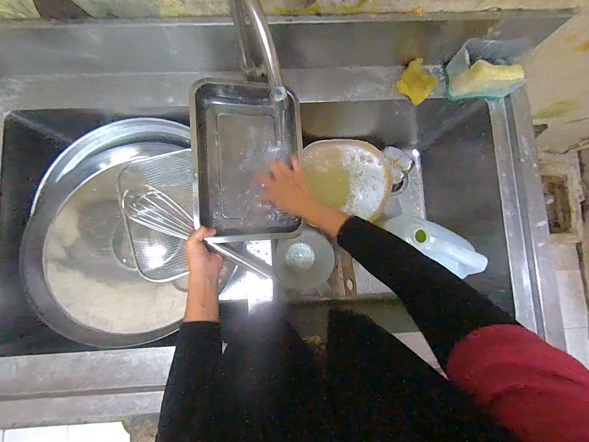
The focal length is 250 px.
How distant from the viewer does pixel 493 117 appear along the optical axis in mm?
565

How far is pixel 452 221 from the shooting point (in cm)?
73.4

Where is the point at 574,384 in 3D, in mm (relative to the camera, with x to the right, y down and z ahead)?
(195, 114, 176)

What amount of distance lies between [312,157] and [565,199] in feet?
4.867

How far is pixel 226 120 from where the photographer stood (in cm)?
52.5

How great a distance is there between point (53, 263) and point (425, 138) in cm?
102.9

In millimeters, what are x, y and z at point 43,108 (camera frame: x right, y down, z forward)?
(-576, -258, 579)

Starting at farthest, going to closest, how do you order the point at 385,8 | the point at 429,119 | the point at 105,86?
1. the point at 429,119
2. the point at 105,86
3. the point at 385,8

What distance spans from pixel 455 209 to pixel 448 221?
0.048 metres

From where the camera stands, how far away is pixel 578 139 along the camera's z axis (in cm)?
115.1

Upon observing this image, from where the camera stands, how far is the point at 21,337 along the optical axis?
0.503m

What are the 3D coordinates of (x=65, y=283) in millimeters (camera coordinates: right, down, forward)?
(-491, 135, 543)

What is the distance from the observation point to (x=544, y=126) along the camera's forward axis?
40.92 inches

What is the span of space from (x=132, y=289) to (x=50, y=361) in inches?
7.08

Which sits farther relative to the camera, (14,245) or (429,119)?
(429,119)

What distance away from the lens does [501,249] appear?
22.17 inches

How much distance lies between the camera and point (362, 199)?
0.788m

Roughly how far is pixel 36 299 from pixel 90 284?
0.090 metres

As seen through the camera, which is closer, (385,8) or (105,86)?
(385,8)

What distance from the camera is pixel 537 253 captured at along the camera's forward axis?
517 mm

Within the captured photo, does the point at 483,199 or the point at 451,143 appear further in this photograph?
the point at 451,143

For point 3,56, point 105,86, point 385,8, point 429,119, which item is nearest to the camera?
point 385,8

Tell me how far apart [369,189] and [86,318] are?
781 mm
